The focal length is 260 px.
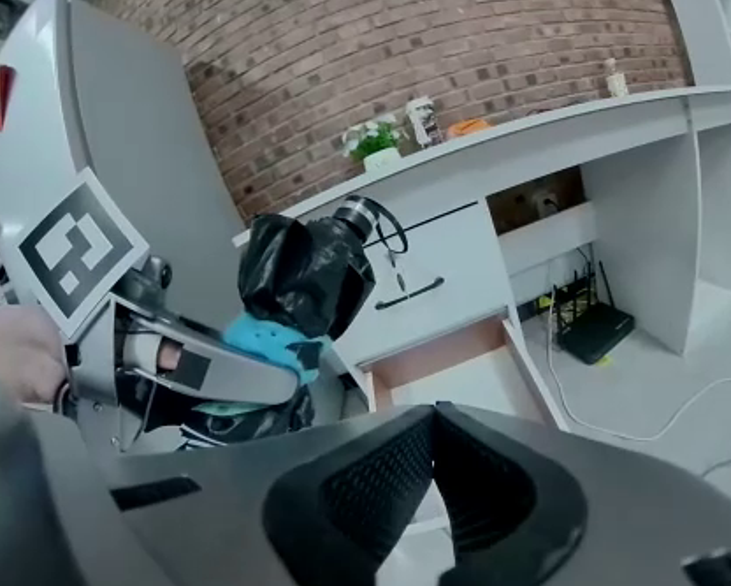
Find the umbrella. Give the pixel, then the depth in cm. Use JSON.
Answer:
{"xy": [297, 271], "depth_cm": 19.1}

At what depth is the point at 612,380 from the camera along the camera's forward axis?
536mm

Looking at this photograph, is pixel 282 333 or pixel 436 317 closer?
pixel 282 333

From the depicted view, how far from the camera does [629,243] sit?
52.5cm

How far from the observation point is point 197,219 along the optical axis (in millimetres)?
679

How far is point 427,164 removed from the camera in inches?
12.99

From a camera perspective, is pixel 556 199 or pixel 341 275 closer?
pixel 341 275

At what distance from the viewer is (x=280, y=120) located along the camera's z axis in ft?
2.653

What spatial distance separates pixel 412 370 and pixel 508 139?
1.488 ft

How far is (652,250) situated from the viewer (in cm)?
44.2

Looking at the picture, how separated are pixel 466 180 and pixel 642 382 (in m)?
0.755

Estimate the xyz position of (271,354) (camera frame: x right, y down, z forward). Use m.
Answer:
(-0.063, 0.041, 0.180)

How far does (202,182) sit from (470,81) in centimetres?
90.0

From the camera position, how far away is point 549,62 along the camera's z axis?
0.590 metres

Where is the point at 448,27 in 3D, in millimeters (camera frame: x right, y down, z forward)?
(219, -881, 609)

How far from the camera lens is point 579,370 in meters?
0.637

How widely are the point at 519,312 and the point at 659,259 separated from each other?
0.559 metres

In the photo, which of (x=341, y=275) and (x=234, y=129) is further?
(x=234, y=129)

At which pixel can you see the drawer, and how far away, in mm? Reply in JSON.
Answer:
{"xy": [463, 361], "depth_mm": 527}
